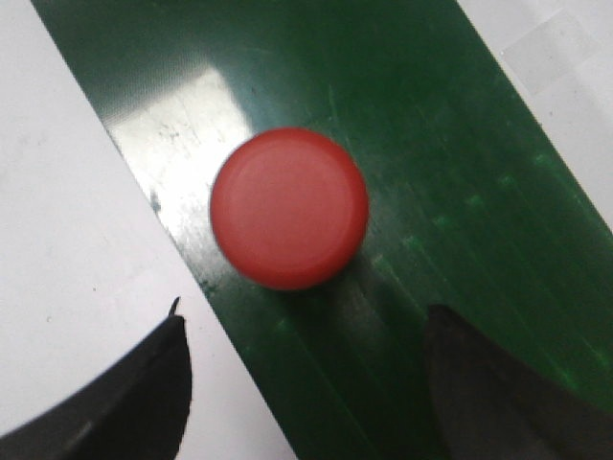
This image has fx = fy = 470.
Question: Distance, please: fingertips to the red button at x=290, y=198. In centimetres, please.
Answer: 4.0 cm

